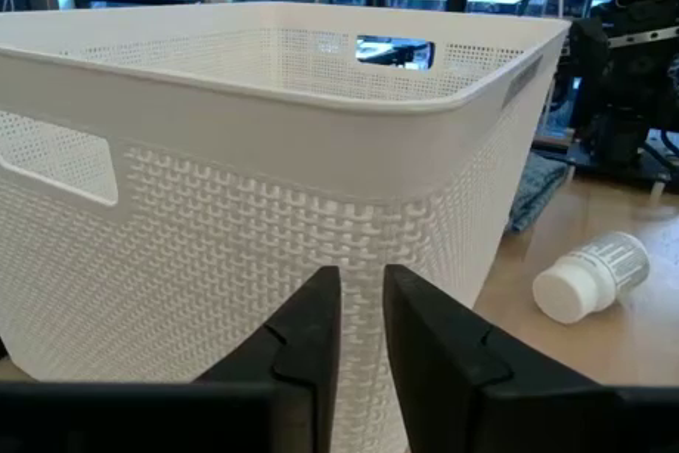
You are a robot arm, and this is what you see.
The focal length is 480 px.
**Question:** If the camera panned left, would the white cap near <564, 284>'s distance from the centre of the view grow?
**Answer:** yes

**Question:** Would the white cap near <564, 284> have to move rightward in the picture to reach its centre?
**Answer:** no

